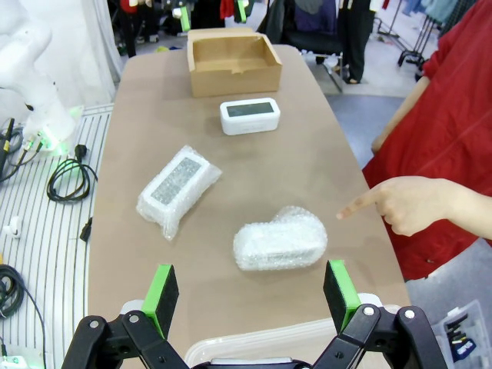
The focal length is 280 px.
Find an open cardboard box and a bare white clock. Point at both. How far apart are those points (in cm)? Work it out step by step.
Open cardboard box: pixel (232, 61), depth ≈ 82.7 cm
Bare white clock: pixel (250, 115), depth ≈ 62.7 cm
Gap in the image plane ≈ 24.5 cm
Depth gap = 82.7 − 62.7 = 20.0 cm
Total distance = √(gap in the image plane² + depth gap²) = √(24.5² + 20.0²) = 31.6 cm
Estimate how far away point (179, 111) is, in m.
0.691
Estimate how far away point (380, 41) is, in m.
3.059
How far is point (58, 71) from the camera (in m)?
1.526
